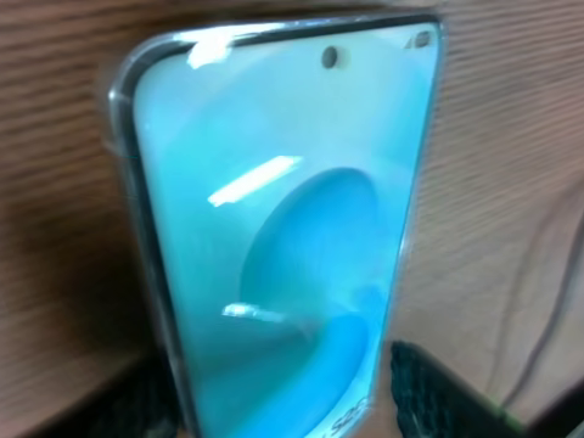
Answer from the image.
- the phone distance (gripper tips) (cm): 5.9
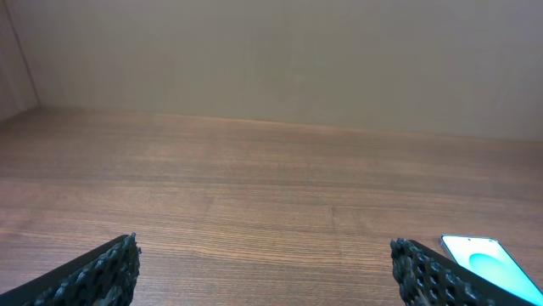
- the phone distance (gripper tips) (cm): 34.3
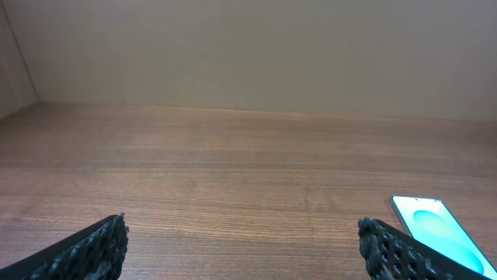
- the phone distance (gripper tips) (cm): 33.1
